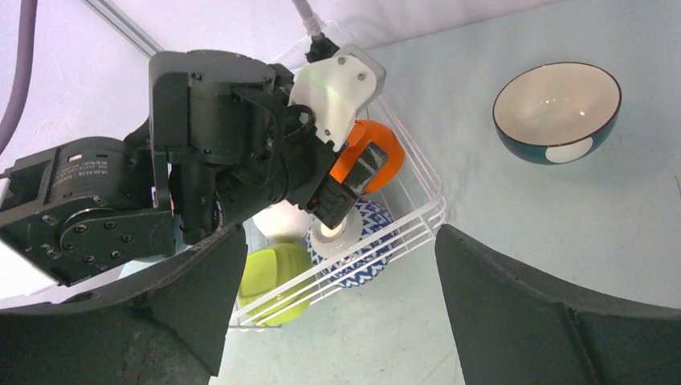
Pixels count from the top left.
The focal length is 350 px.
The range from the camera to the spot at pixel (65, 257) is 19.0 centimeters.
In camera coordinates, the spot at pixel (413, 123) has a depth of 51.6 centimeters.
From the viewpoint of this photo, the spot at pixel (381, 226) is 40.3 centimeters away.
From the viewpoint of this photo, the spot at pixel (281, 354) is 43.3 centimeters away.
